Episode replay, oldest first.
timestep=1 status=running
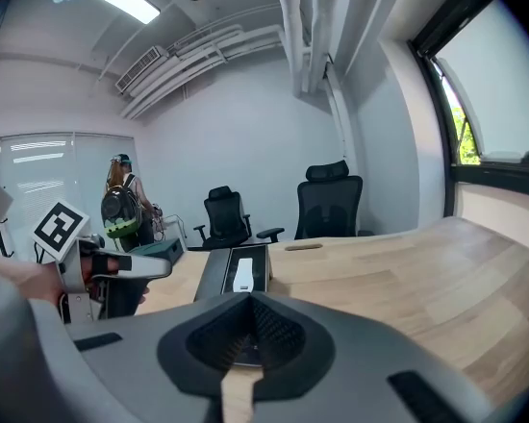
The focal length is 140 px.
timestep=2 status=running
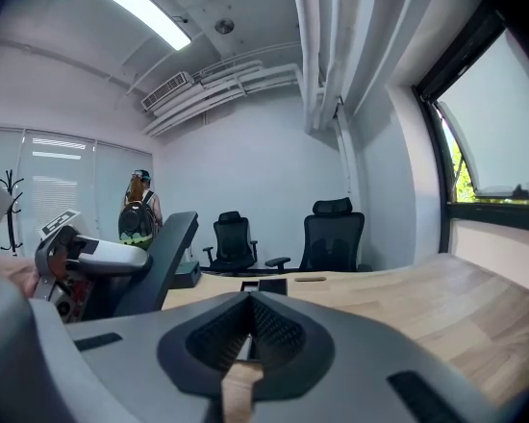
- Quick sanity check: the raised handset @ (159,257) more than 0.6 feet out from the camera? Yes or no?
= No.
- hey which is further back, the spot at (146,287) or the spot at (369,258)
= spot at (369,258)
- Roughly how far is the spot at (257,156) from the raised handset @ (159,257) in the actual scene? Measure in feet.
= 6.6
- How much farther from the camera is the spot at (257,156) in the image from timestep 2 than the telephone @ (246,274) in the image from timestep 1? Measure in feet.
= 5.7
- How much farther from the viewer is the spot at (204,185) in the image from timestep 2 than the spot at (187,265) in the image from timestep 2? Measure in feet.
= 5.2
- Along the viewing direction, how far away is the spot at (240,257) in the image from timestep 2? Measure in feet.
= 5.6
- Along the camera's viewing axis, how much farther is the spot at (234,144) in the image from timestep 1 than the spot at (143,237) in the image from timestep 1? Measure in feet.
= 2.4
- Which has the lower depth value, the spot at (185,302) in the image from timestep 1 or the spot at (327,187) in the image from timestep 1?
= spot at (185,302) in the image from timestep 1
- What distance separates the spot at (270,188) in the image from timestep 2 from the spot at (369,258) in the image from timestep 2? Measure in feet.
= 4.8
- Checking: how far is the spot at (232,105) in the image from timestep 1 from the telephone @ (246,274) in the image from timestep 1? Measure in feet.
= 7.1
